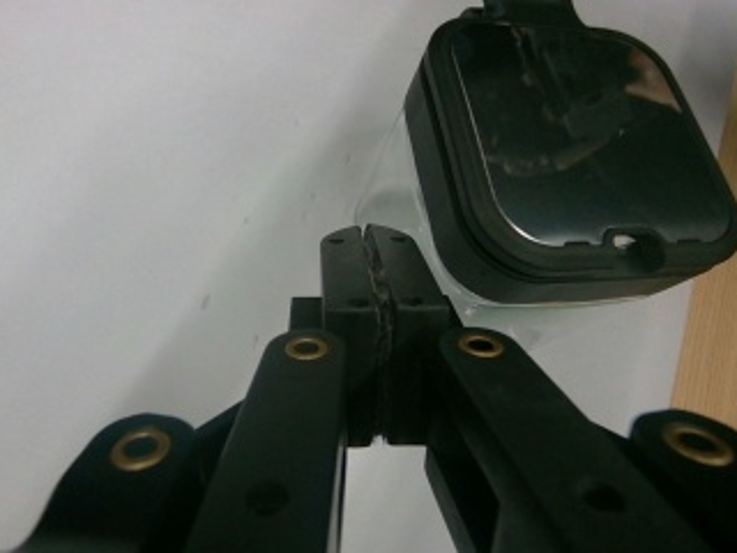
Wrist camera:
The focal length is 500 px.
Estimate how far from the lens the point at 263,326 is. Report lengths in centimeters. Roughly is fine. 18 cm
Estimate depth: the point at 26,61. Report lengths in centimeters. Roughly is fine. 19 cm
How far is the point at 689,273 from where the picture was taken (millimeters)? 125 mm
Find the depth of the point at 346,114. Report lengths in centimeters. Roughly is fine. 23 cm
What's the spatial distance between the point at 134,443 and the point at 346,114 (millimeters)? 192 mm
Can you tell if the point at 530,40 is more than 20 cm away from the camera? nope
